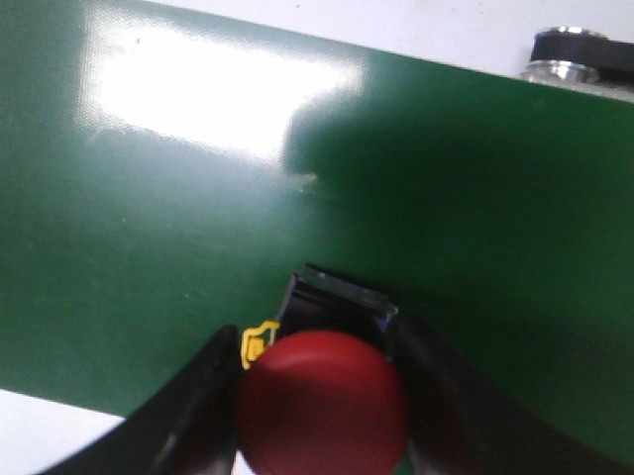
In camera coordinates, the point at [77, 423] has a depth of 26.4 centimeters.
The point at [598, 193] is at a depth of 16.6 centimeters.
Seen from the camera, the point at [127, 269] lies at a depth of 17.9 centimeters.
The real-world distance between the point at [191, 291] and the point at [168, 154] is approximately 5.0 centimeters.
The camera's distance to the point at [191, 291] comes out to 17.8 centimeters.
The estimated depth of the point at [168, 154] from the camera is 17.2 centimeters.
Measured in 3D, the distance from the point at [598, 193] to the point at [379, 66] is 8.5 centimeters.
